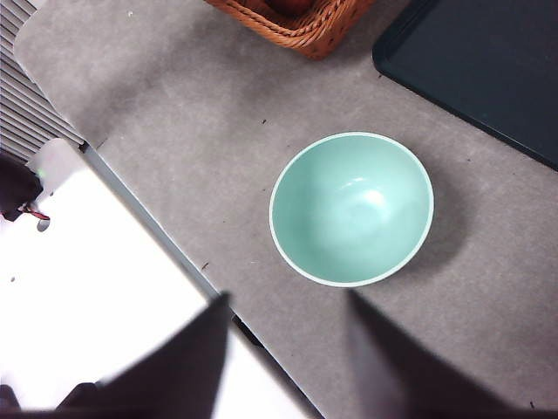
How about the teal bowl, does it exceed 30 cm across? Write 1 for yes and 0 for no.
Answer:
0
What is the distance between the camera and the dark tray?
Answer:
34.7 cm
